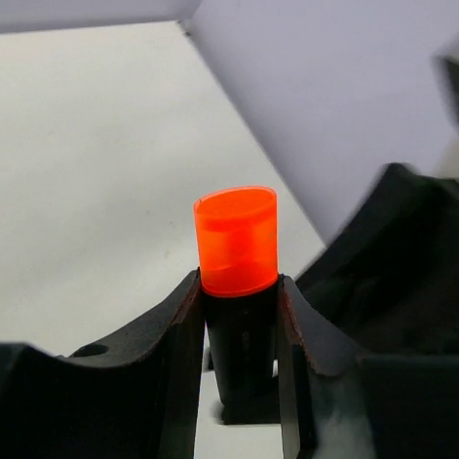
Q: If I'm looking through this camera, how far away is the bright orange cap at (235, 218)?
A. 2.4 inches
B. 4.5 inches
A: B. 4.5 inches
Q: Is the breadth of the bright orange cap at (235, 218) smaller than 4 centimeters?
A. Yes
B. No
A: A. Yes
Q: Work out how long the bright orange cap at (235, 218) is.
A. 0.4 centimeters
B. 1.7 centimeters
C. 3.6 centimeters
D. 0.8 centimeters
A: C. 3.6 centimeters
